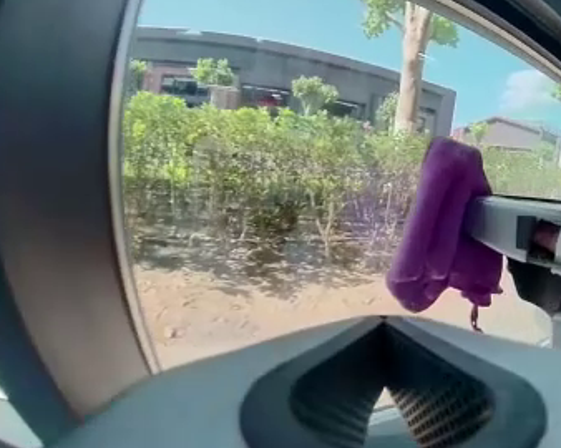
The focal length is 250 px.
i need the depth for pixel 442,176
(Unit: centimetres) 14.3 centimetres.
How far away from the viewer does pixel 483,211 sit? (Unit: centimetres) 12.4 centimetres.
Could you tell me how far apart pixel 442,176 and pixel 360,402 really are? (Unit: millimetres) 144 millimetres.
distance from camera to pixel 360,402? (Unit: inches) 3.6 inches.
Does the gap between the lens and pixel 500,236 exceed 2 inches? Yes.
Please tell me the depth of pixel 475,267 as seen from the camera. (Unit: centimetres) 14.2 centimetres.
